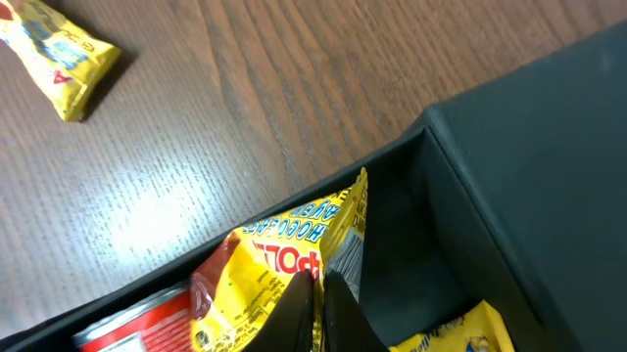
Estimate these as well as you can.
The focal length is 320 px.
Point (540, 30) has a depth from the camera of 19 centimeters.
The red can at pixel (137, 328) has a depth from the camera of 12 centimeters.
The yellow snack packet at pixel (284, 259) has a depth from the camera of 10 centimeters.
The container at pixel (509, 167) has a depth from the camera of 11 centimeters.
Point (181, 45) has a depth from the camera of 20 centimeters.
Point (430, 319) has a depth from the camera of 18 centimeters.
